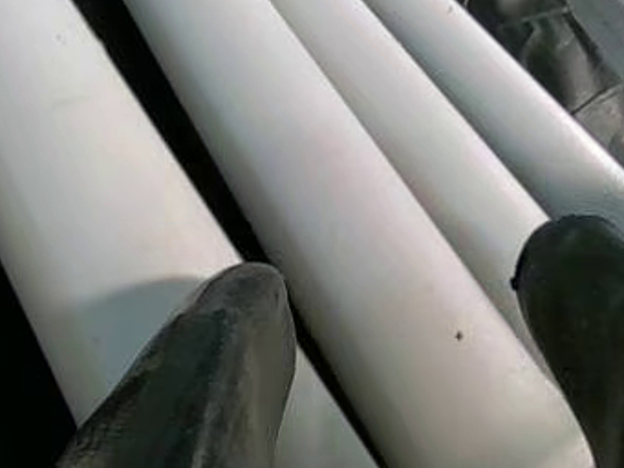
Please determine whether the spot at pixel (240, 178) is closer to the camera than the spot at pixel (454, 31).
yes
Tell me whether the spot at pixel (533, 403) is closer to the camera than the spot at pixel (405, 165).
yes
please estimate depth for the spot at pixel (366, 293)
approximately 0.129 m
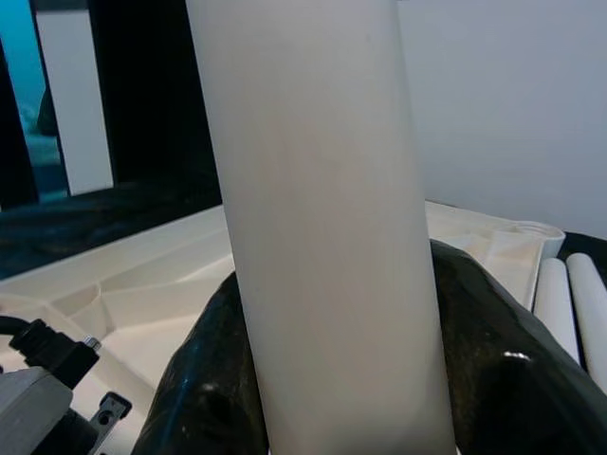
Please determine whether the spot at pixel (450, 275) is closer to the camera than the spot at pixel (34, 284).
yes
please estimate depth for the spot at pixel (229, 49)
approximately 0.061 m
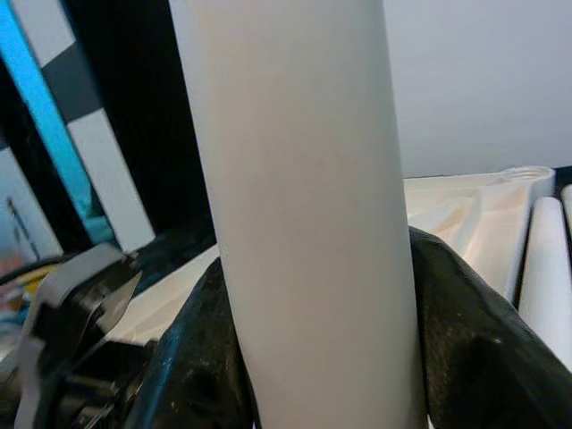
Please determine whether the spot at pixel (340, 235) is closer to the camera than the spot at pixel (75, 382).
yes
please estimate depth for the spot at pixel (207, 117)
approximately 0.061 m
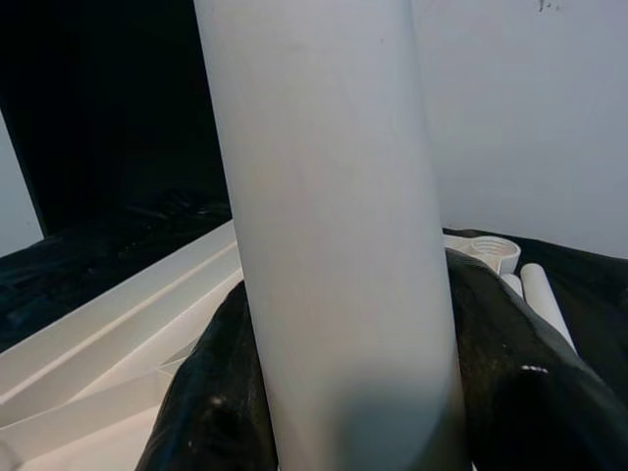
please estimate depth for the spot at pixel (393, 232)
approximately 0.060 m
